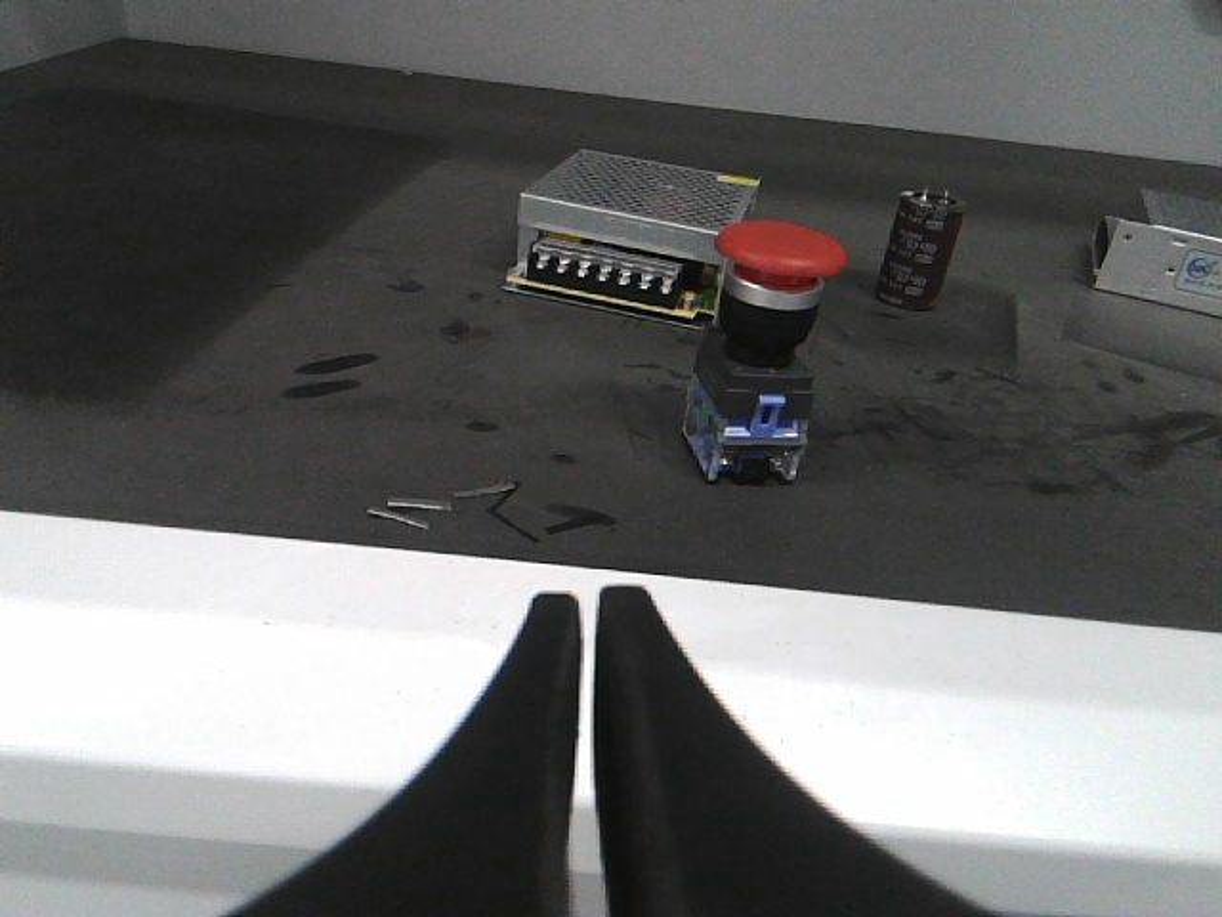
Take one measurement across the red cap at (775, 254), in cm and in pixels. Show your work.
Real span ≈ 3.7 cm
Edge pixels: (717, 247), (846, 263)
Apparent span = sqrt((846 - 717)^2 + (263 - 247)^2) = 130 px
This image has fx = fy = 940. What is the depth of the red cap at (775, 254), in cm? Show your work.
Distance = focal length * real span / apparent span = 940 * 3.7 / 130 = 26.8 cm
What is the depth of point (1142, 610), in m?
0.267
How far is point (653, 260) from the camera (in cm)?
41.6
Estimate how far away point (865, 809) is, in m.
0.172
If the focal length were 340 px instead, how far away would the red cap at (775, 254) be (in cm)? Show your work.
Distance = focal length * real span / apparent span = 340 * 3.7 / 130 = 9.7 cm
